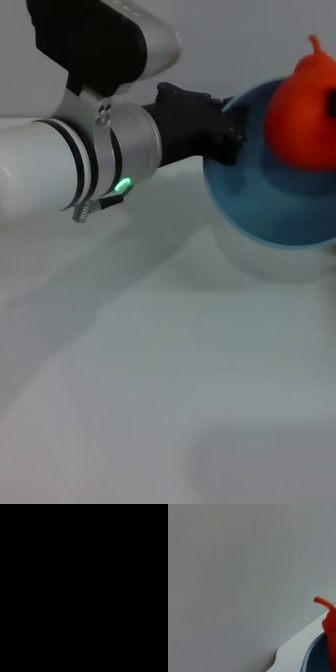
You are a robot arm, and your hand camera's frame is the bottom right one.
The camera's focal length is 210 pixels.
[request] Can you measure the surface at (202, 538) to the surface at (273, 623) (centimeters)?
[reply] 23.2
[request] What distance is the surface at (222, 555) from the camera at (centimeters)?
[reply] 29.0
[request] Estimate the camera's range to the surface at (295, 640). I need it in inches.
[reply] 18.9
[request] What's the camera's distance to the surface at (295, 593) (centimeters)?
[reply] 45.4
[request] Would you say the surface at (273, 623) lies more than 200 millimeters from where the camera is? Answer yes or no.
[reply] yes
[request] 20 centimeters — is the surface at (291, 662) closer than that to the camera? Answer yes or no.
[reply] no
